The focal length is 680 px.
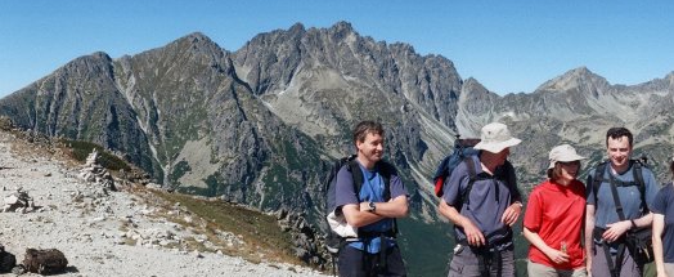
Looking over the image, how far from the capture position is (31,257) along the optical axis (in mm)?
19322

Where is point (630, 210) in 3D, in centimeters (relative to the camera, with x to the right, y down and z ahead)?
(408, 101, 889)

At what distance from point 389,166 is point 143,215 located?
23411 millimetres

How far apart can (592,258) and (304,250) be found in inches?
1195

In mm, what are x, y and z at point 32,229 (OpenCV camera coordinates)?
(-10091, 3125, 25456)

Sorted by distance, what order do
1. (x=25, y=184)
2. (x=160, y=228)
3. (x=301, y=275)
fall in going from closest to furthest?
(x=301, y=275) → (x=160, y=228) → (x=25, y=184)

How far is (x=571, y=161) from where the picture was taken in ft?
29.1

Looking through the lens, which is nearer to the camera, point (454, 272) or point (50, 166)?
point (454, 272)

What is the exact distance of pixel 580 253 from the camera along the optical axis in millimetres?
9231

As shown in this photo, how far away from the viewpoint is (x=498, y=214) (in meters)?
9.35

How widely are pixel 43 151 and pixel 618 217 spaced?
48.9m

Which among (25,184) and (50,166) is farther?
(50,166)

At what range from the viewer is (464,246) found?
31.6 ft

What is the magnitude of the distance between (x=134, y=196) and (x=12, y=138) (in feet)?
70.3

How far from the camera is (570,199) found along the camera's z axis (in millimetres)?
9241

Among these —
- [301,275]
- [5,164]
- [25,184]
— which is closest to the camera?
[301,275]

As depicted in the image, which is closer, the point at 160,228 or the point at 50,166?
the point at 160,228

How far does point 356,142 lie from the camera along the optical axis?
371 inches

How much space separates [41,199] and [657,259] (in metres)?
28.2

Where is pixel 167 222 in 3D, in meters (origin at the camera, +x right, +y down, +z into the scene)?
(-6.95, 3.57, 30.73)

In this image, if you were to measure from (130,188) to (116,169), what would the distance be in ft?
52.9

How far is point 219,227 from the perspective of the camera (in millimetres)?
34346

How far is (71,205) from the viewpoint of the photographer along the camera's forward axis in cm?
3095
